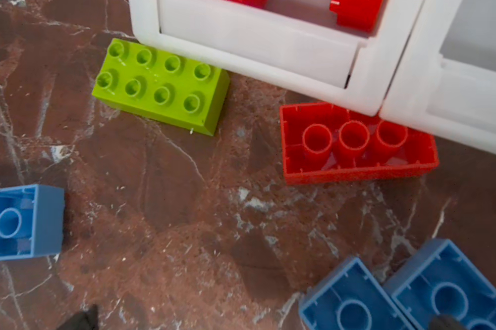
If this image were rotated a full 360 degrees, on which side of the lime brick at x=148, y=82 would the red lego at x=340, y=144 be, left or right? right
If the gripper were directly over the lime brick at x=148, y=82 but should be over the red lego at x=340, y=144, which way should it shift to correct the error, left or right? right
